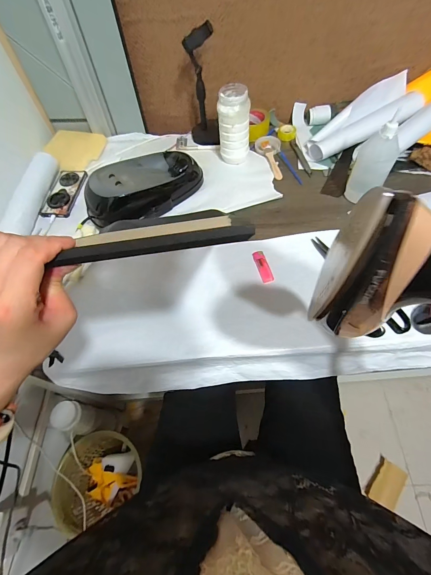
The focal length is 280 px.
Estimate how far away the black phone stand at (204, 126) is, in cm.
75.3
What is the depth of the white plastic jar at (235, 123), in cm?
72.4
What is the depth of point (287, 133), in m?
0.814
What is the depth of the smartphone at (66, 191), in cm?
76.0
